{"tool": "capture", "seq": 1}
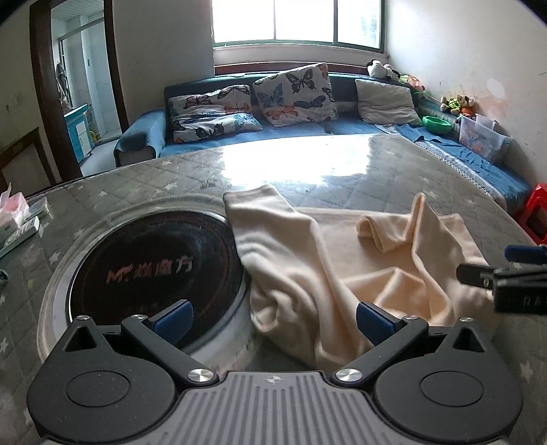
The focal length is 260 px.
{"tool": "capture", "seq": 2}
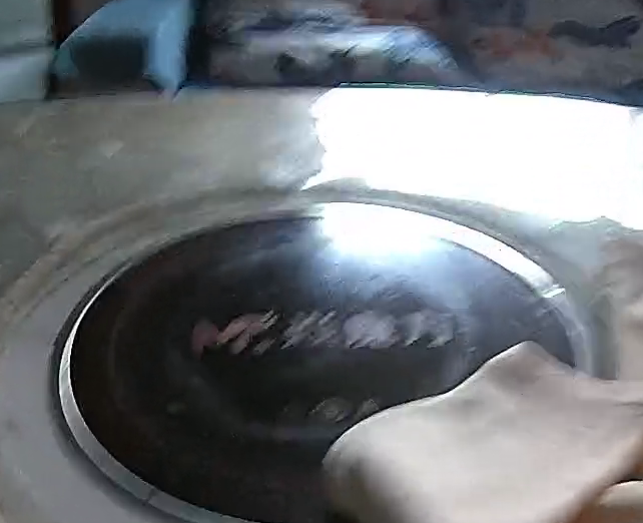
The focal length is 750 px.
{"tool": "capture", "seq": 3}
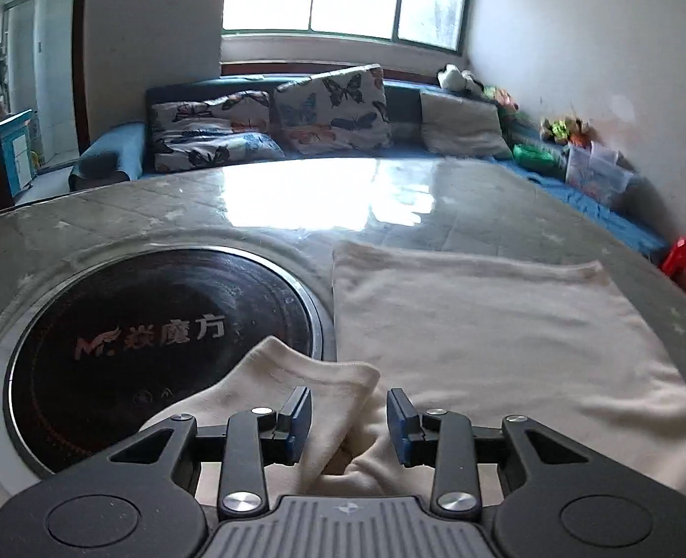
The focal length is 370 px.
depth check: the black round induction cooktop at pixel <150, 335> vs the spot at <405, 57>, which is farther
the spot at <405, 57>
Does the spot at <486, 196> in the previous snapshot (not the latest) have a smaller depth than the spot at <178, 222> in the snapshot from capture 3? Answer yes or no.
no
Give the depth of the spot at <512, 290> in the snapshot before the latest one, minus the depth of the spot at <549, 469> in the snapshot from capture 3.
30 cm
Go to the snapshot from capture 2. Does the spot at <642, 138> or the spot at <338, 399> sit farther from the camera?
the spot at <642, 138>
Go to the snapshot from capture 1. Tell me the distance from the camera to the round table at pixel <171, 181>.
41 cm
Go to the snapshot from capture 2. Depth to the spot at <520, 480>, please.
19 cm
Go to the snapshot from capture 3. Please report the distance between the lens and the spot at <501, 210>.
45 cm
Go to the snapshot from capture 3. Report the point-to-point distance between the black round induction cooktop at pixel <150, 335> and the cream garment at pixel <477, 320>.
23 cm
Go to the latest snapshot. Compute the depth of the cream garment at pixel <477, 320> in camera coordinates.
25 cm
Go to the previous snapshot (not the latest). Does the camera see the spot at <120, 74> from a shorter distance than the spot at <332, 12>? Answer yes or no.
yes
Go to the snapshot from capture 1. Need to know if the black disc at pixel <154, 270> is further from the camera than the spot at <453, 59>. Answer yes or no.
no
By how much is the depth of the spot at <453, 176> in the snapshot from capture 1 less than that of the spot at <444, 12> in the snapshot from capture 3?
201 cm
